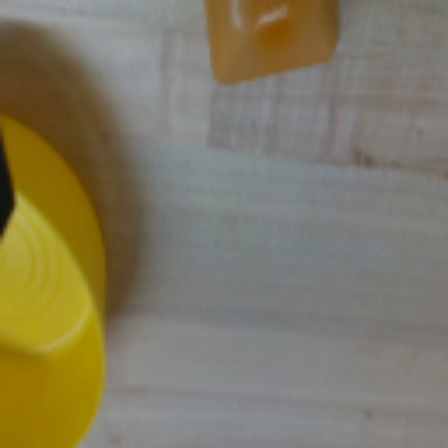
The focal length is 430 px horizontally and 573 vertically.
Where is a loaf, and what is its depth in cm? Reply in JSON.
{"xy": [271, 36], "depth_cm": 14.4}
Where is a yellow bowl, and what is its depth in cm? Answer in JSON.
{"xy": [43, 281], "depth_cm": 20.6}
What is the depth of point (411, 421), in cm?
24.0
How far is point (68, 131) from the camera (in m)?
0.18
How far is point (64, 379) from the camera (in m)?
0.21
